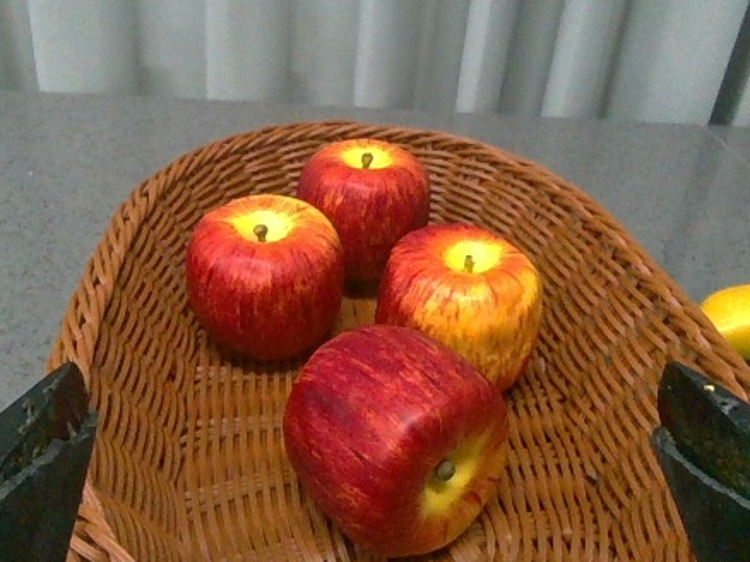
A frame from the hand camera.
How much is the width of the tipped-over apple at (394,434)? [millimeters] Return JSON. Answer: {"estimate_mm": 75}
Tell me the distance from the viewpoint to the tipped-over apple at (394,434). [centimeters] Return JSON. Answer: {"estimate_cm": 19.7}
